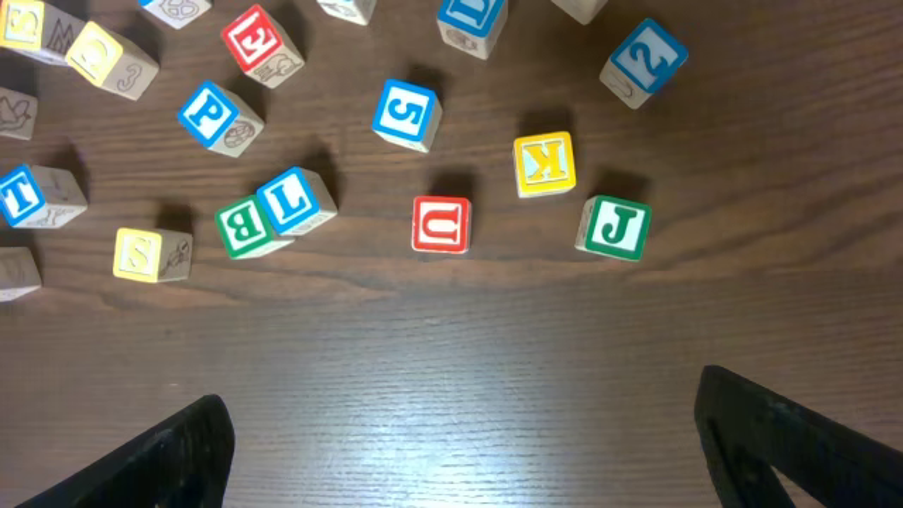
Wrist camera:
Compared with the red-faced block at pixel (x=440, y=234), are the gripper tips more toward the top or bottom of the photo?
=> Bottom.
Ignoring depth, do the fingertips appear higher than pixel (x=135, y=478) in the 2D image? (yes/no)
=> Yes.
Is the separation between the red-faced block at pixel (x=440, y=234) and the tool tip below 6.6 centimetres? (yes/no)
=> No.
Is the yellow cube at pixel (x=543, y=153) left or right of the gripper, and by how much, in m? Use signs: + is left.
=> -0.050
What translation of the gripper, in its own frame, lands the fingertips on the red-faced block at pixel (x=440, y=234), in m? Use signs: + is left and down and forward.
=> [0.004, 0.025, 0.162]
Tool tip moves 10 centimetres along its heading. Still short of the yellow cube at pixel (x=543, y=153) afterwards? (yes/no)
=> Yes.
